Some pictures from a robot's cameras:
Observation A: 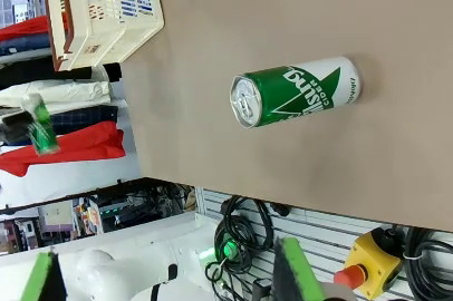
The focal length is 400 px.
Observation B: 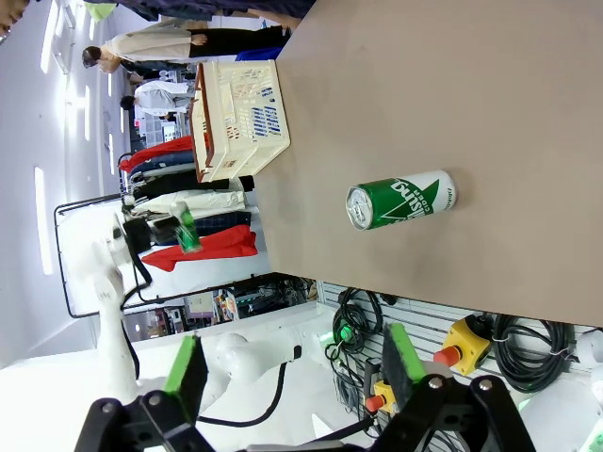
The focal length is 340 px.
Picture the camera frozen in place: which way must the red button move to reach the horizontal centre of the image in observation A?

left

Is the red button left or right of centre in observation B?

right

